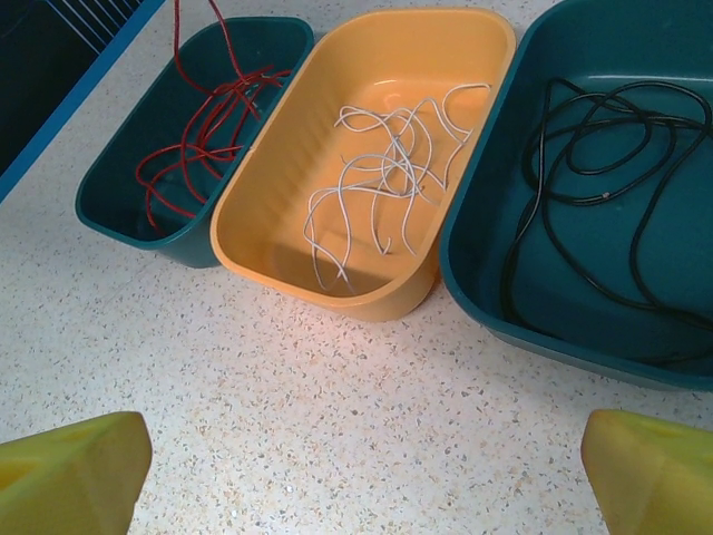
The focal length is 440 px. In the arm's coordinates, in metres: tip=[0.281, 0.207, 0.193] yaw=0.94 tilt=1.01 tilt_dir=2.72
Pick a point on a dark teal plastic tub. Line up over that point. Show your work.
Dark teal plastic tub: pixel (279, 41)
Going straight down, the gripper lands at: (467, 484)
Offset right in the picture: about -0.122 m
Offset up in the picture: about 0.379 m
Picture right, in the arm's axes = (cos(yaw), sin(yaw)) = (cos(0.94), sin(0.94)) = (0.590, 0.808)
Picture up, in the arm's axes = (-sin(yaw), cos(yaw)) = (-0.808, 0.590)
Move = offset right * picture right + offset up * picture up = -0.122 * (0.590, 0.808) + 0.379 * (-0.808, 0.590) = (-0.378, 0.125) m
New position = tip + move = (0.281, 0.207) + (-0.378, 0.125) = (-0.097, 0.332) m
Distance to move = sqrt((-0.378)^2 + 0.125^2) = 0.398 m
Lined up before moving (within 0.02 m)? 0.398 >= 0.02, so no
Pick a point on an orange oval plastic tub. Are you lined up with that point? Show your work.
Orange oval plastic tub: pixel (387, 60)
Going straight down, the gripper lands at: (467, 484)
Offset right in the picture: about -0.022 m
Offset up in the picture: about 0.329 m
Picture right, in the arm's axes = (cos(yaw), sin(yaw)) = (cos(0.94), sin(0.94)) = (0.590, 0.808)
Picture up, in the arm's axes = (-sin(yaw), cos(yaw)) = (-0.808, 0.590)
Move = offset right * picture right + offset up * picture up = -0.022 * (0.590, 0.808) + 0.329 * (-0.808, 0.590) = (-0.279, 0.176) m
New position = tip + move = (0.281, 0.207) + (-0.279, 0.176) = (0.002, 0.383) m
Distance to move = sqrt((-0.279)^2 + 0.176^2) = 0.330 m
Lined up (within 0.02 m)? 0.330 >= 0.02, so no
